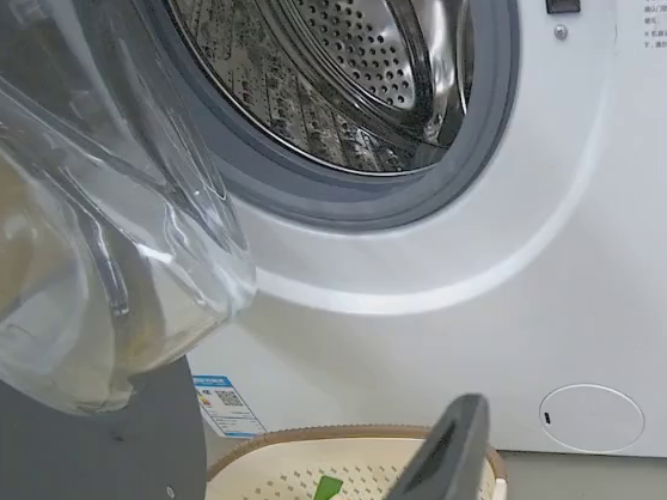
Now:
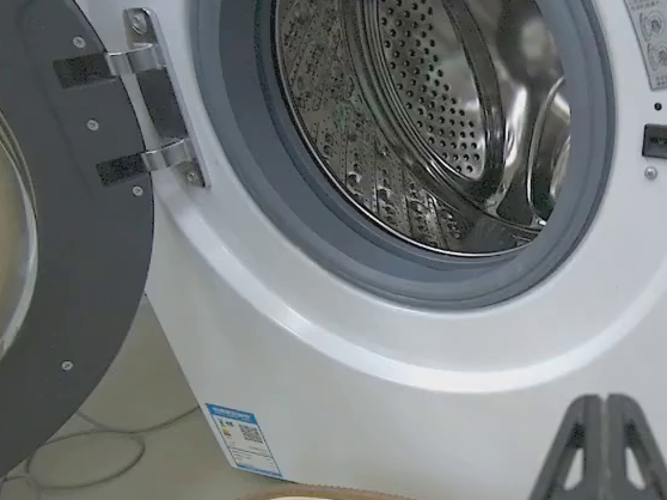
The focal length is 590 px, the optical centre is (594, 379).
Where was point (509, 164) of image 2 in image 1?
[441, 89]
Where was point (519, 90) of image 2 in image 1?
[433, 1]
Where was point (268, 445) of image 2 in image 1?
[248, 406]
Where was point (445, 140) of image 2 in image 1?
[369, 73]
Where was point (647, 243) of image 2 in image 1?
[572, 112]
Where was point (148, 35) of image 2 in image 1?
out of view
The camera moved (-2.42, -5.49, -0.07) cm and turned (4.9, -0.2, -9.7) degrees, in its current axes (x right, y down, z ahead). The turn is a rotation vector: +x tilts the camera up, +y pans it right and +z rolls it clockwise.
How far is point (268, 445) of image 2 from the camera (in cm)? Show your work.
Same point in image 1: (248, 406)
Lens distortion: small
Without the rotation = (248, 406) rotated by (-4.9, 0.2, 9.7) degrees = (246, 398)
Disparity in y = 398 - 445 = -47 px
Pixels from centre = 398 - 379 = 19 px
Depth = (focal length * move down - pixels from centre * move ahead) / disparity = (590 * (-5.49) - 19 * (-0.07)) / (-47) = (-3239.1 - (-1.33)) / (-47) = -3237.77 / (-47) = 68.9 cm
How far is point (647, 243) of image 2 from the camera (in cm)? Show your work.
Same point in image 1: (572, 112)
Lens distortion: small
Without the rotation = (572, 112) rotated by (-4.9, 0.2, 9.7) degrees = (614, 171)
Disparity in y = 171 - 243 = -72 px
Pixels from centre = 171 - 379 = -208 px
Depth = (focal length * move down - pixels from centre * move ahead) / disparity = (590 * (-5.49) - (-208) * (-0.07)) / (-72) = (-3239.1 - 14.56) / (-72) = -3253.66 / (-72) = 45.2 cm
